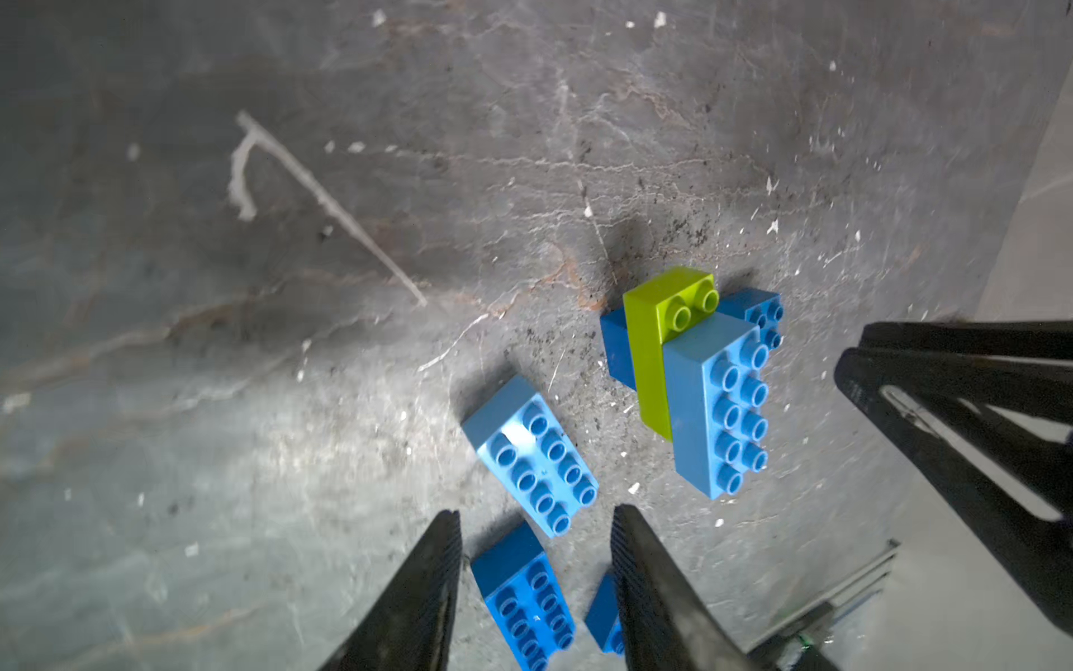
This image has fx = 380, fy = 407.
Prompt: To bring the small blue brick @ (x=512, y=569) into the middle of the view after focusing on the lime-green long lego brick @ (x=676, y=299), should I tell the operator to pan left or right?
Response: left

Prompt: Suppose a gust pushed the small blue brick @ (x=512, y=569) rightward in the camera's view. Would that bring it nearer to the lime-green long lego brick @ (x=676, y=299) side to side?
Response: yes

